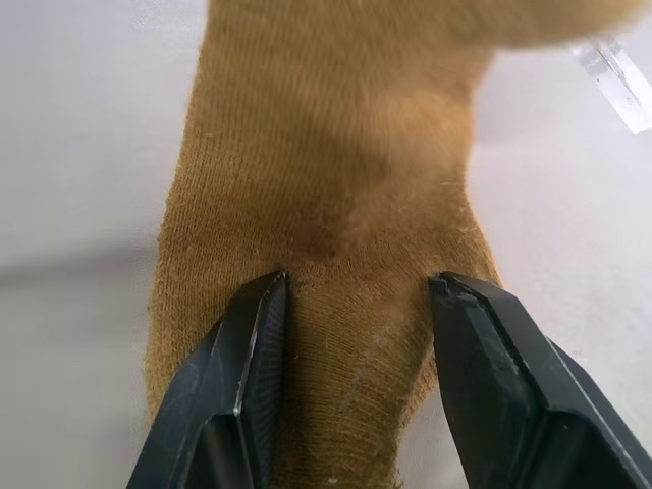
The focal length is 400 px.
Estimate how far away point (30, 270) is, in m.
0.09
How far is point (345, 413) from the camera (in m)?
0.09
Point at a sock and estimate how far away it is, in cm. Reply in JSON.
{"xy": [329, 137], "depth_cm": 8.8}
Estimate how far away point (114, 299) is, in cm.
9.1
